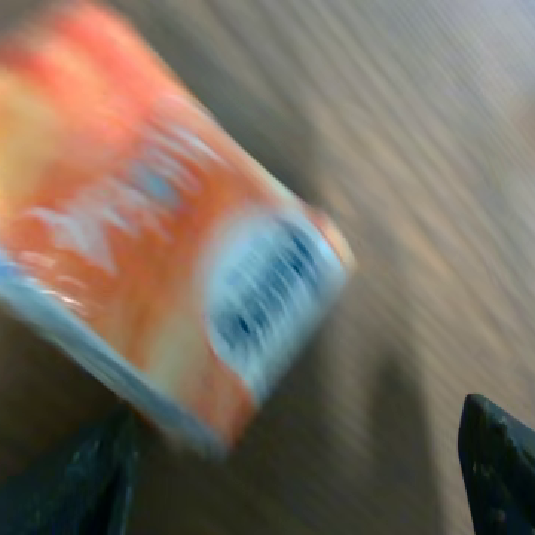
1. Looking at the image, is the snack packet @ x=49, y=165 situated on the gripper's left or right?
left
